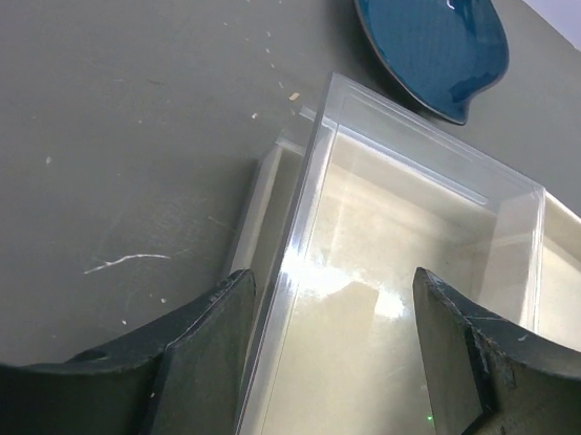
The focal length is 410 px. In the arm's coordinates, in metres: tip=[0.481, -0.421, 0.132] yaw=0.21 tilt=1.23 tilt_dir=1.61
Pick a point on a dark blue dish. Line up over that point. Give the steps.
Dark blue dish: pixel (430, 28)
Spot straight below the gripper: (257, 312)
Gap right in the image ≈ 0.135 m
Gap up in the image ≈ 0.249 m
Image right, in the arm's axes = (cos(yaw), sin(yaw)) = (cos(0.21), sin(0.21)) = (0.978, 0.208)
Image up, in the arm's axes = (-sin(yaw), cos(yaw)) = (-0.208, 0.978)
Move = gap right × image right + gap up × image up = 0.135 × (0.978, 0.208) + 0.249 × (-0.208, 0.978) = (0.080, 0.272) m
New position = tip + move = (0.481, -0.421) + (0.080, 0.272) = (0.561, -0.149) m
Length of the move = √(0.080² + 0.272²) = 0.284 m
Already lined up (within 0.02 m)? 0.284 ≥ 0.02, so no
